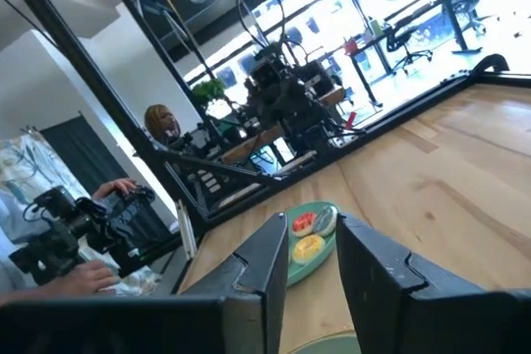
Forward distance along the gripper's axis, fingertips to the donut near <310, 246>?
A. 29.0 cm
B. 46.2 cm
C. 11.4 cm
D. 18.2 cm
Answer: A.
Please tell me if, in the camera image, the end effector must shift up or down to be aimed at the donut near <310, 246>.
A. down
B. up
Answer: A.
